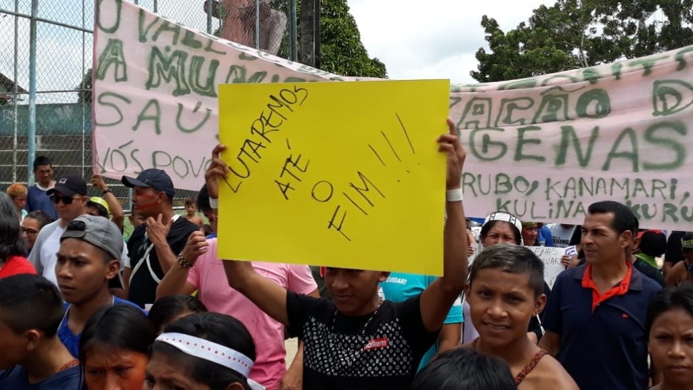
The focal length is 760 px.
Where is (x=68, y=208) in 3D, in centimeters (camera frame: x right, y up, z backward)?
(-191, -10, -521)

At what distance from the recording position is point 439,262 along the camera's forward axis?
88.9 inches

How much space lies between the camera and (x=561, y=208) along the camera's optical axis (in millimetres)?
4199

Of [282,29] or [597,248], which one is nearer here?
[597,248]

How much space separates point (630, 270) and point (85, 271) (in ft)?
8.20

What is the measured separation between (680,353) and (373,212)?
1.25 m

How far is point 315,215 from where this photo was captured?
95.8 inches

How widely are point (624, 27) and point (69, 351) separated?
35.1 m

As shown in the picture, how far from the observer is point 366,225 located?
93.0 inches

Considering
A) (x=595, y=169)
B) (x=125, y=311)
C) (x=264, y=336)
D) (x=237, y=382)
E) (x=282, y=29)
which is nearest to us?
(x=237, y=382)

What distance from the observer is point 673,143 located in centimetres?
400

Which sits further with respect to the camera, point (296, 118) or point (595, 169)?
point (595, 169)

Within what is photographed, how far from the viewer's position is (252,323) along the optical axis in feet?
11.2

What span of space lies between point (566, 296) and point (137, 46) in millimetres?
2920

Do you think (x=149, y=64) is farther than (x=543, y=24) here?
No

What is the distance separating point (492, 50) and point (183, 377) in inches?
1386

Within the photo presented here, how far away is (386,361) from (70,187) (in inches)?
141

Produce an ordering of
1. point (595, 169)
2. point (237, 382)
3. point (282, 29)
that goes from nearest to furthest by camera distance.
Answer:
point (237, 382) < point (595, 169) < point (282, 29)

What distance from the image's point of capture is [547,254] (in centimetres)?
534

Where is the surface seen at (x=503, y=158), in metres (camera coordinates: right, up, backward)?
(0.92, 0.22, -4.44)

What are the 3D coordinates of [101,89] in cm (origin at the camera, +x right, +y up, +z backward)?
(-147, 64, -457)

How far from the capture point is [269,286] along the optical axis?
9.11 ft

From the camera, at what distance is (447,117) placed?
2311mm
